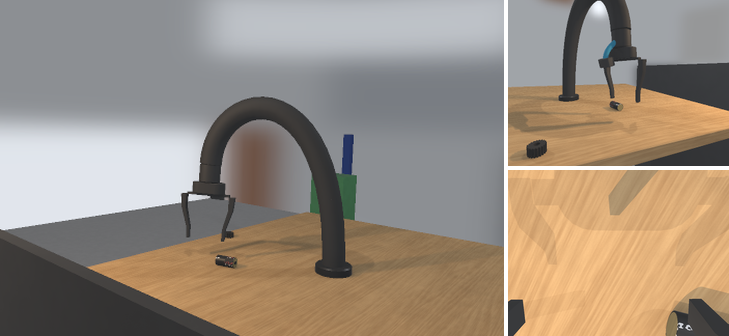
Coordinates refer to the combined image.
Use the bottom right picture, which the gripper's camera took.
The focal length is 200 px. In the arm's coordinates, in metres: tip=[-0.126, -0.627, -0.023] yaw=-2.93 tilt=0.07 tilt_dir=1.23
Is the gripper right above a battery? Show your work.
Battery: at (678, 325)
Where the gripper would land: (613, 274)
Error right in the image ≈ 0.048 m
Error up in the image ≈ -0.030 m
Image right, in the arm's axes = (cos(yaw), sin(yaw)) = (cos(-2.93), sin(-2.93)) = (-0.978, -0.210)
Image up, in the arm's axes = (-sin(yaw), cos(yaw)) = (0.210, -0.978)
Move = error right · image right + error up · image up = 0.048 · (-0.978, -0.210) + (-0.030) · (0.210, -0.978) = (-0.053, 0.019) m
Goal = tip + move = (-0.126, -0.627) + (-0.053, 0.019) = (-0.179, -0.608) m
Length of the move = √((-0.053)² + 0.019²) = 0.056 m
Lined up (within 0.02 m)? 0.056 ≥ 0.02, so no
